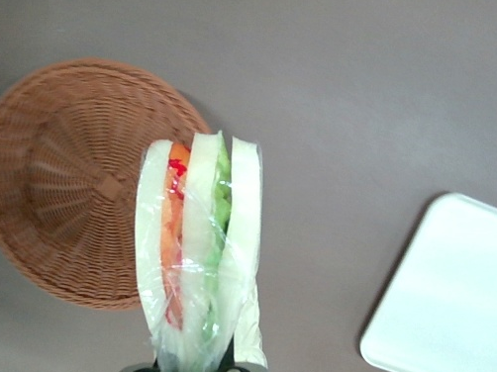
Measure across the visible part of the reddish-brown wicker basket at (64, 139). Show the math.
Actual size ≈ 28.1 cm
Edge pixels: (34, 281), (122, 63)
Size in pixels = √((122 - 34)² + (281 - 63)²) = 235 px
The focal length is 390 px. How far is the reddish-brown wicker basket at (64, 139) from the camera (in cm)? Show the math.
Depth = focal length × actual size / size in pixels = 390 × 28.1 / 235 = 46.6 cm
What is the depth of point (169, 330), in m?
0.127
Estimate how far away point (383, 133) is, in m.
0.474
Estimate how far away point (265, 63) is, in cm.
45.5
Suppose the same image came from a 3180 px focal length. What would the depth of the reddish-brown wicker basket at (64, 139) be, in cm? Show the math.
Depth = focal length × actual size / size in pixels = 3180 × 28.1 / 235 = 380.2 cm
